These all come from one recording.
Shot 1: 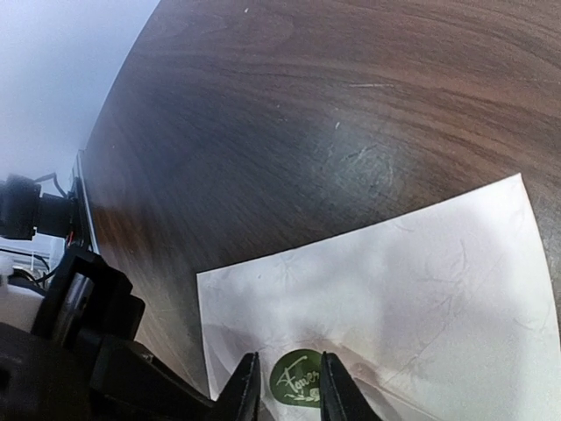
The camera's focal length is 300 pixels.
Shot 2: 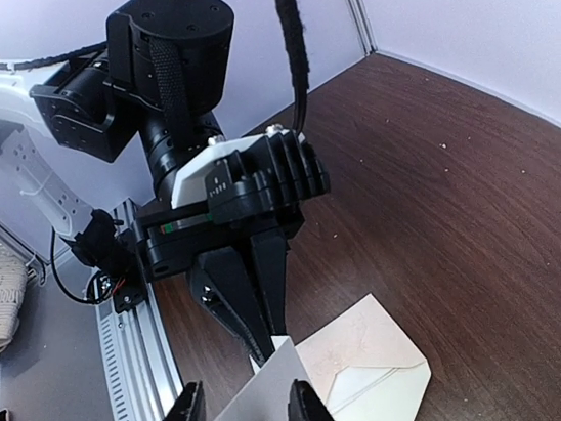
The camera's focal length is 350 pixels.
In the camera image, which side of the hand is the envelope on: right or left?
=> right
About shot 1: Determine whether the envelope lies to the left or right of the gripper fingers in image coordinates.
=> right
